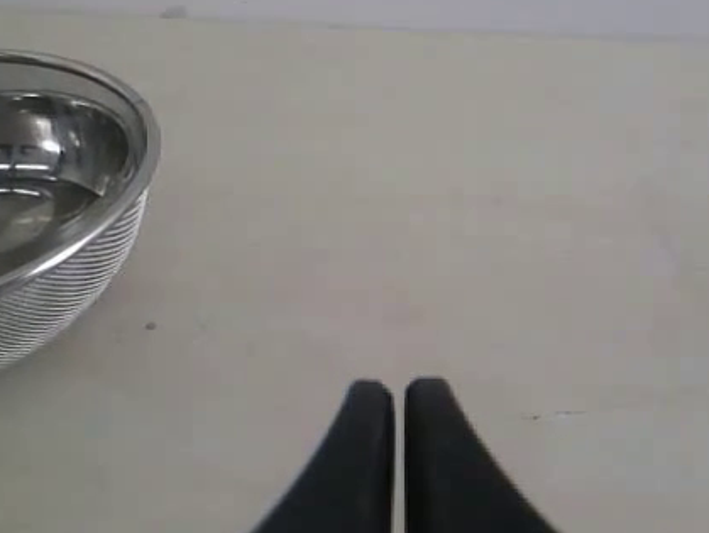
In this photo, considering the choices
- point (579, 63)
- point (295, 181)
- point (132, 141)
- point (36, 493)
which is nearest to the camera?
point (36, 493)

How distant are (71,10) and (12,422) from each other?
433 millimetres

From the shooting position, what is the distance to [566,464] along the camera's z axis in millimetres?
329

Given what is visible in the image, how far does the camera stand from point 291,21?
66.5cm

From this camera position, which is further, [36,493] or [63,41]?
[63,41]

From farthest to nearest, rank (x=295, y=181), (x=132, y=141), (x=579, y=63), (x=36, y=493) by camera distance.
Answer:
(x=579, y=63), (x=295, y=181), (x=132, y=141), (x=36, y=493)

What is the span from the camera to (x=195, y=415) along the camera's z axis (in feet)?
1.151

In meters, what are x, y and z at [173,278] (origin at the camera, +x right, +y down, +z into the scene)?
(-0.089, 0.005, 0.420)

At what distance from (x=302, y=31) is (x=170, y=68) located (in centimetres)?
11.5

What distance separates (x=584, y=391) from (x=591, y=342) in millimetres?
32

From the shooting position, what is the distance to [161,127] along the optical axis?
0.539 m

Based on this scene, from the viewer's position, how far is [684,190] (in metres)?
0.483

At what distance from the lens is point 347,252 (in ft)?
1.433

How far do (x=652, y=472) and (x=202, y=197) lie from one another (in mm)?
279

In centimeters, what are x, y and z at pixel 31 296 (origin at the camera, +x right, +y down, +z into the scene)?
(-12.0, 1.1, 32.4)

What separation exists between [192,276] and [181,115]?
16.9cm

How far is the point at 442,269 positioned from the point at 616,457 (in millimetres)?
133

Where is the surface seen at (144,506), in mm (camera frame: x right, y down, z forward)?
(-76, 87, 317)

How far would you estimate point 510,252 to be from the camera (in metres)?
0.437

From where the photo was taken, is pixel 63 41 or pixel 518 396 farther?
pixel 63 41

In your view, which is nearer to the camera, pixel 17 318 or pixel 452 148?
pixel 17 318

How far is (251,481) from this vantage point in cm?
32.5

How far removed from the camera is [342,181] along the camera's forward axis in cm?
49.0
